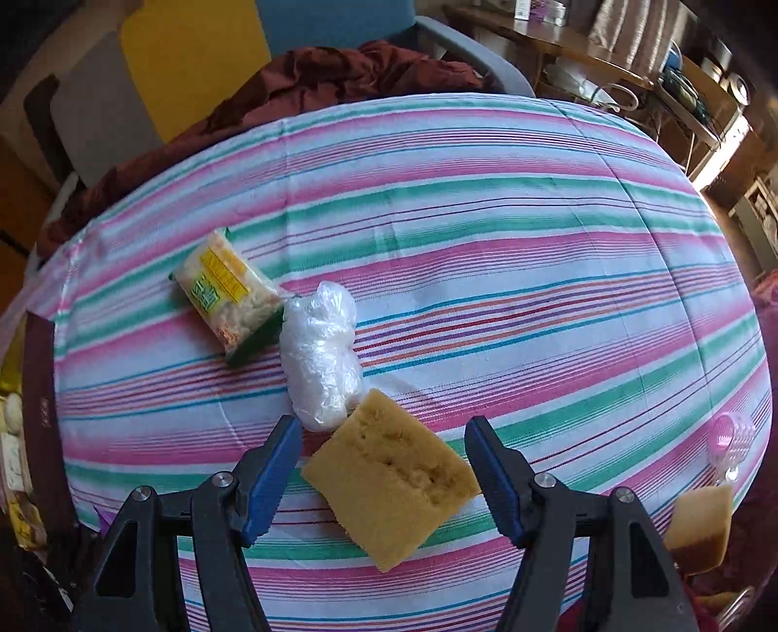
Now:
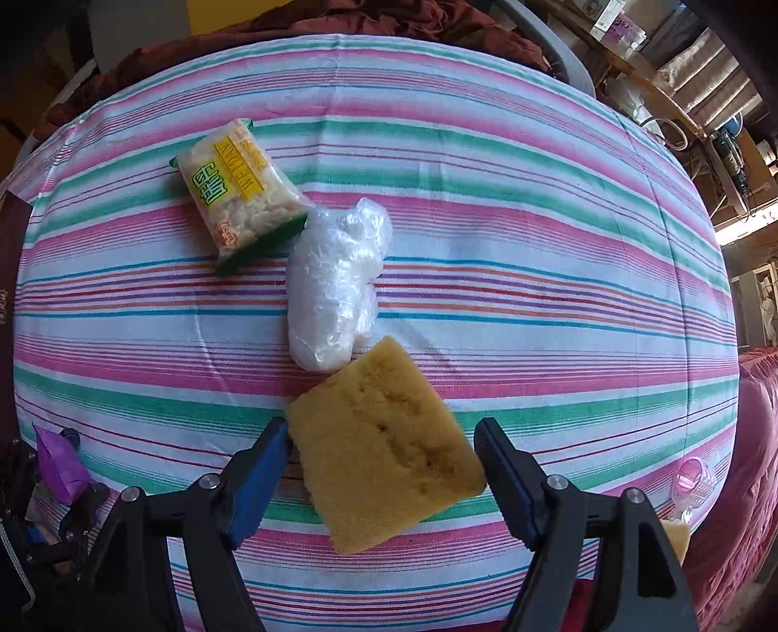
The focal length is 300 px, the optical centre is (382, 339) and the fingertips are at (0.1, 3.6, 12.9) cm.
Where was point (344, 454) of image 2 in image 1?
[362, 490]
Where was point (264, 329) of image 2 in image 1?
[277, 404]
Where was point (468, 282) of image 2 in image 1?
[436, 325]
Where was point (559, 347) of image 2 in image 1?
[540, 357]
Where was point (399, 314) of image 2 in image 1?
[381, 369]
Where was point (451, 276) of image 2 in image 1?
[419, 324]
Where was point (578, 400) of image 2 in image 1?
[573, 401]
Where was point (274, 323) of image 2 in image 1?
[284, 398]
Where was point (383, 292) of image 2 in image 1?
[364, 354]
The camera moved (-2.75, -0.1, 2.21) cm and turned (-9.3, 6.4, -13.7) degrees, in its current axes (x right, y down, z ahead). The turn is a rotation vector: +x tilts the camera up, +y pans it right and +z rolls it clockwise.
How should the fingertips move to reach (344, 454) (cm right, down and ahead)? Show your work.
Same point in image 1: (362, 490)
Lens distortion: too large to triangulate
Depth ≈ 9.7 cm
Right of the camera ≈ -1.3 cm
Down from the camera ≈ 4.0 cm
From the fingertips = (right, down, depth) - fingertips = (-1.3, 4.0, 9.7) - (0.1, 3.6, 12.9) = (-1.4, 0.4, -3.2) cm
Between the fingers? maybe
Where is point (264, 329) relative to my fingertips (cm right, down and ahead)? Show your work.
Same point in image 1: (277, 404)
Lens distortion: too large to triangulate
Depth ≈ 13.6 cm
Right of the camera ≈ -5.7 cm
Down from the camera ≈ -0.4 cm
From the fingertips = (right, down, depth) - fingertips = (-5.7, -0.4, 13.6) - (0.1, 3.6, 12.9) = (-5.8, -4.0, 0.7) cm
Between the fingers? no
